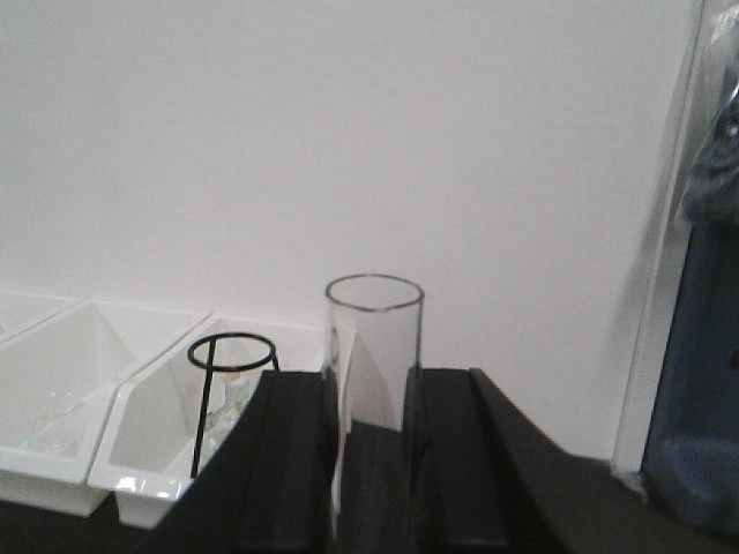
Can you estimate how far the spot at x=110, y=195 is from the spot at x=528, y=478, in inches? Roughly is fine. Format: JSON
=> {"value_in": 26}
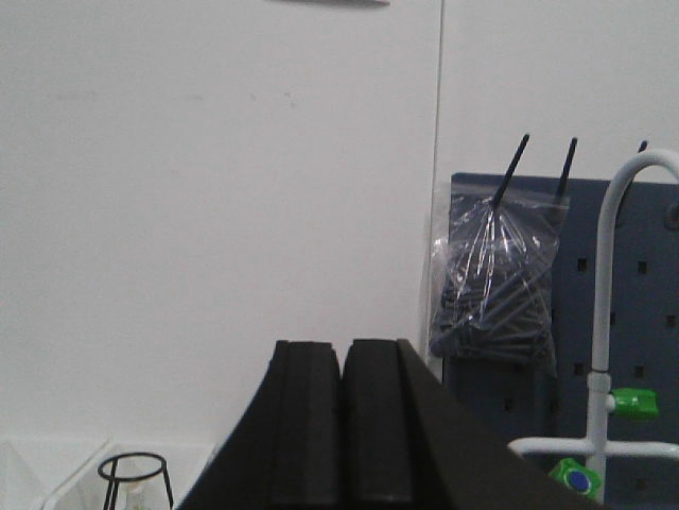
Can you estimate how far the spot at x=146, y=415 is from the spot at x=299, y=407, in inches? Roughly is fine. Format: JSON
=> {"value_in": 31}
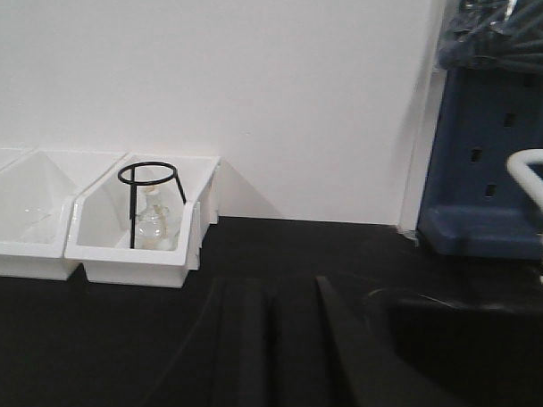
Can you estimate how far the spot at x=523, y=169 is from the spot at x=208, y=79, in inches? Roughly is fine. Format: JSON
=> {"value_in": 18}
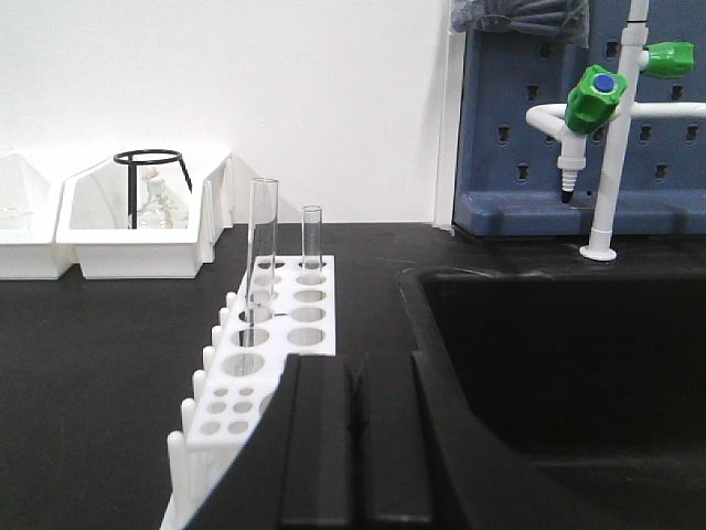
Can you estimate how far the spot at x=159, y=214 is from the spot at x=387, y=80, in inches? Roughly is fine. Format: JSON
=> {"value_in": 14}
